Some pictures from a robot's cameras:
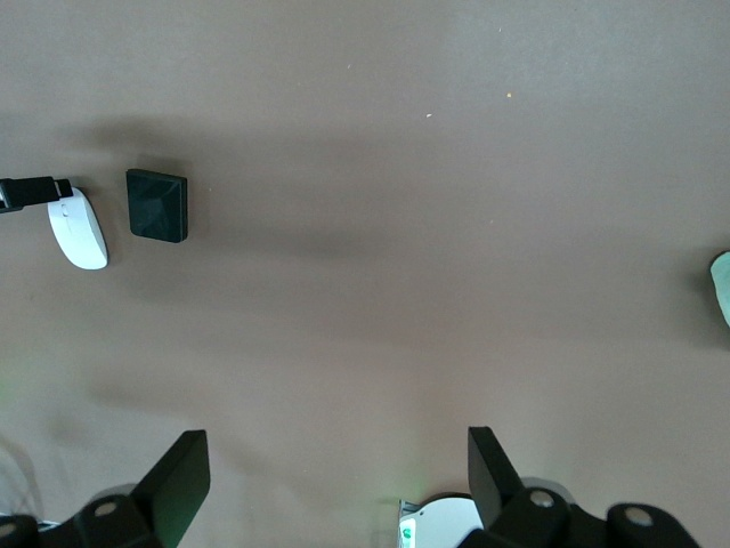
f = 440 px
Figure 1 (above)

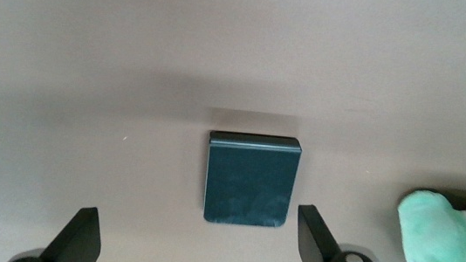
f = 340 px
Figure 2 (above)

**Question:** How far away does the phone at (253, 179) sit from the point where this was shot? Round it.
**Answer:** Approximately 27 cm

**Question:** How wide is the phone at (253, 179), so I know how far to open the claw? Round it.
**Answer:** Approximately 7 cm

